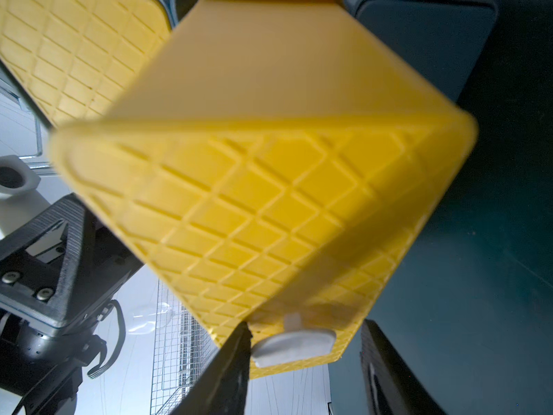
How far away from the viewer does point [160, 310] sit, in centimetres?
Looks like 71.5 cm.
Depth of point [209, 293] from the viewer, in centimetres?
Close to 7.6 cm.
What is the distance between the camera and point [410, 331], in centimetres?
Close to 19.9 cm.
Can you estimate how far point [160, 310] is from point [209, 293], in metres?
About 0.755 m, straight-line.
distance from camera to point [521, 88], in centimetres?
About 9.8 cm from the camera.
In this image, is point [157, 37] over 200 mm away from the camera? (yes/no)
No.
